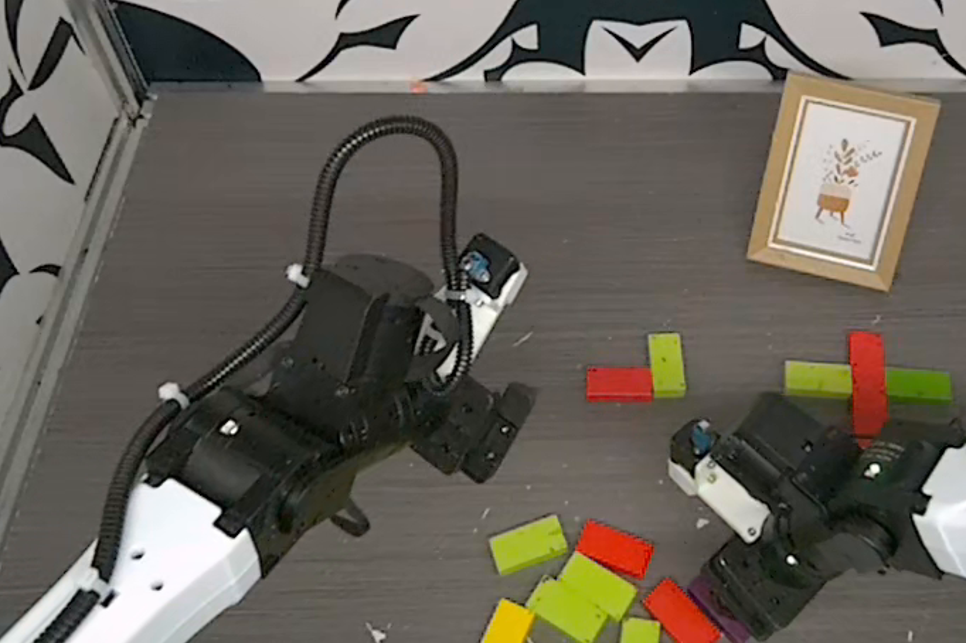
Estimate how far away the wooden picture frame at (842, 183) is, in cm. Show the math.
True size ~ 18.8 cm
Opposite edges: (822, 276), (863, 90)
Size in pixels = sqrt((863 - 822)**2 + (276 - 90)**2) = 190 px
Focal length ~ 1070 px
Depth = focal length * true size / size in pixels = 1070 * 18.8 / 190 = 105.9 cm
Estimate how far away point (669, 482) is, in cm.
82.1
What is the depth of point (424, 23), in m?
1.204
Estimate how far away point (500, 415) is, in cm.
69.8
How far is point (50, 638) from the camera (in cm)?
44.8
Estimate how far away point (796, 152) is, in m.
1.035
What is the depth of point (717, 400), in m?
0.984
